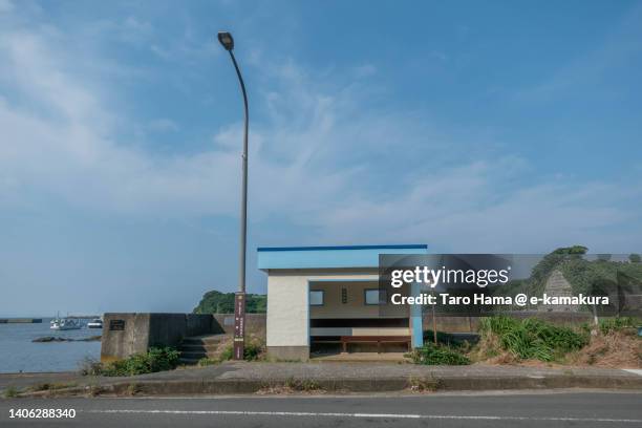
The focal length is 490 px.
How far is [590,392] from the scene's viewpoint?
9.67 metres

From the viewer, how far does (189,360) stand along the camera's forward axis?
14977 mm

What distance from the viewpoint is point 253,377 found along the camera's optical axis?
10.5 meters

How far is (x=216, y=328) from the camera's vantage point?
813 inches

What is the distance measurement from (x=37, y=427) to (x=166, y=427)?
182 cm

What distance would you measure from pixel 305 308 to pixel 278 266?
1493mm

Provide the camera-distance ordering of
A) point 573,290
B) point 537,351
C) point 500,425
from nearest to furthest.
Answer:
point 500,425, point 537,351, point 573,290

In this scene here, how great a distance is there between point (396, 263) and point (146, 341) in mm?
7524

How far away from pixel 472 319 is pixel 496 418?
16.0 metres

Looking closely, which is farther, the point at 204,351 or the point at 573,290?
the point at 573,290

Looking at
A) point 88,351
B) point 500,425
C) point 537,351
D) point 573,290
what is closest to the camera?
point 500,425

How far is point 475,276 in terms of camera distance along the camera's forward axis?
16078mm

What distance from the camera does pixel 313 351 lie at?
53.4 ft

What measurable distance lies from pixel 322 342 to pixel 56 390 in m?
8.58

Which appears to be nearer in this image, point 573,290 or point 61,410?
point 61,410

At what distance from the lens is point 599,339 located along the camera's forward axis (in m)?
13.6

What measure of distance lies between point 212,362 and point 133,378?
11.3ft

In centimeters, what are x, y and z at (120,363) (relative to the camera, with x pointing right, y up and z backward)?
(-520, -387, -1270)

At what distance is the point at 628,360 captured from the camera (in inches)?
492

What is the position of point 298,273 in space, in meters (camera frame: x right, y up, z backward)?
(-0.68, -1.80, -14.85)

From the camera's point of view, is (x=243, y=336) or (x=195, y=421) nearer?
(x=195, y=421)

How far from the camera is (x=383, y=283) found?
627 inches

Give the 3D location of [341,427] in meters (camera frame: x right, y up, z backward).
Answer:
(0.27, -2.83, -6.49)
